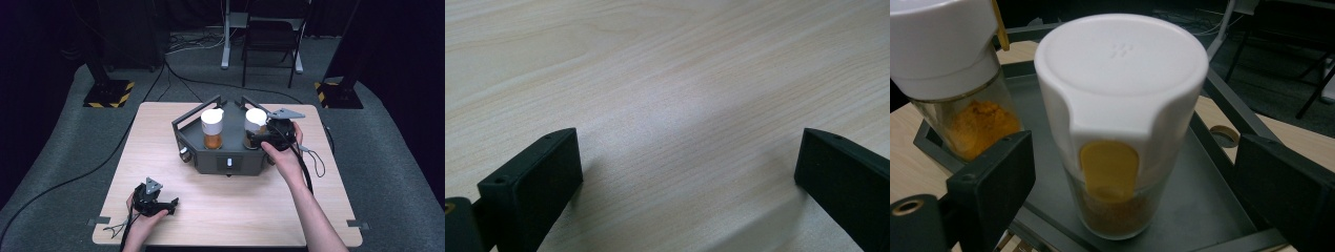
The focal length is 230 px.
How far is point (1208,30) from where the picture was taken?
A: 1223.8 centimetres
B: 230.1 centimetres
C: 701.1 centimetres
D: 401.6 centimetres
B
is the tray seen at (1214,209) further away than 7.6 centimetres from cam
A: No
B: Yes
B
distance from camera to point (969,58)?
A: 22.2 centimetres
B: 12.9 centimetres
B
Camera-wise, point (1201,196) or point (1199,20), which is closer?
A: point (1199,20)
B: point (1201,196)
B
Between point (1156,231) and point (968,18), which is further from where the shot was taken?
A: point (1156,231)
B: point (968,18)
A
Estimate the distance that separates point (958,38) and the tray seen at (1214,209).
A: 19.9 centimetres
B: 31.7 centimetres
A
